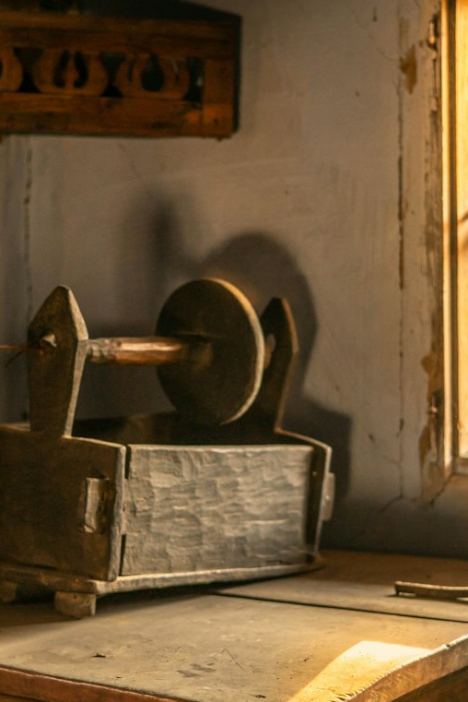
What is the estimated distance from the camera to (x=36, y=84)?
2816 millimetres

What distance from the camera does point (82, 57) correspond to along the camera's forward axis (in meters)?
2.85

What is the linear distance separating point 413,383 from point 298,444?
0.30 m

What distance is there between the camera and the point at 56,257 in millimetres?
3079

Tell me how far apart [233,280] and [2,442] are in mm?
722

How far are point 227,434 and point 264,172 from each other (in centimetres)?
54

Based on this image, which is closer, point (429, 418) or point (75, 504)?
point (75, 504)

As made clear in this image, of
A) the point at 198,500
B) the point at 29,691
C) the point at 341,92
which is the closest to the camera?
the point at 29,691

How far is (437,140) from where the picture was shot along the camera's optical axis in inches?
105

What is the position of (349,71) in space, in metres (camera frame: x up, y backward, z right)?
(0.51, -2.74, 0.21)

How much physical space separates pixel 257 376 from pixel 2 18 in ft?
2.89

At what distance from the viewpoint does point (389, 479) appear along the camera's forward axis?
2739 millimetres

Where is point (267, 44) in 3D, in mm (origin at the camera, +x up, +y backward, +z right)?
(582, -2830, 64)

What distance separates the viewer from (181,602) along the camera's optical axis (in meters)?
2.32

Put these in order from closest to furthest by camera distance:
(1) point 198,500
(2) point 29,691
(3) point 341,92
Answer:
(2) point 29,691 < (1) point 198,500 < (3) point 341,92

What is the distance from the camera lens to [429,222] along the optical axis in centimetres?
267

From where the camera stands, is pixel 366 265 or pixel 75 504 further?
pixel 366 265

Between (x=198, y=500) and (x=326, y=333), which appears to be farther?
(x=326, y=333)

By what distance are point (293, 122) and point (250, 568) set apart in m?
0.88

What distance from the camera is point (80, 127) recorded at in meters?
2.85

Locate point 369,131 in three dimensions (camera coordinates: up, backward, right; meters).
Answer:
(0.40, -2.72, 0.25)

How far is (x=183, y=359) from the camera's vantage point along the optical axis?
2.49 meters

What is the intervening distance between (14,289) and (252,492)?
34.7 inches
